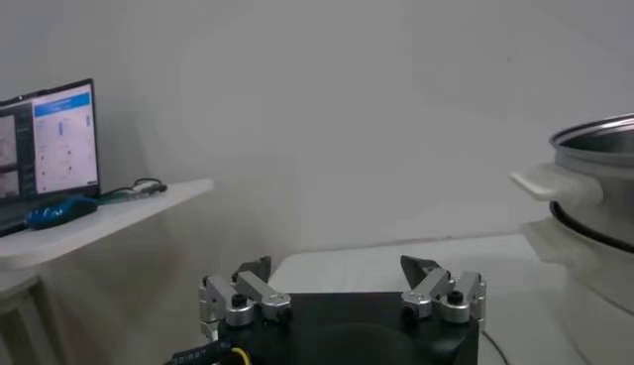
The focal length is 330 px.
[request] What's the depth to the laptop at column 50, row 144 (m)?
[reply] About 0.723 meters
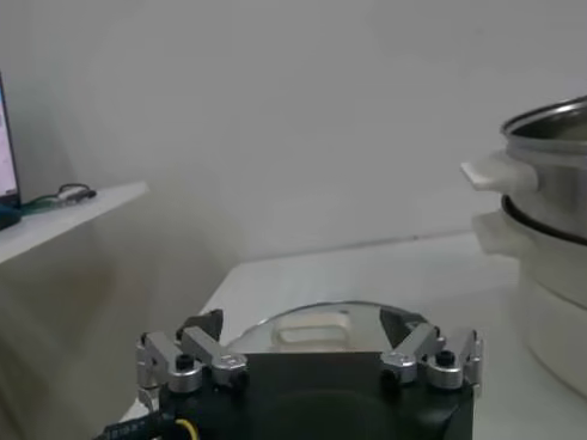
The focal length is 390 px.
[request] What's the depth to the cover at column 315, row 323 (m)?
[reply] About 0.397 meters
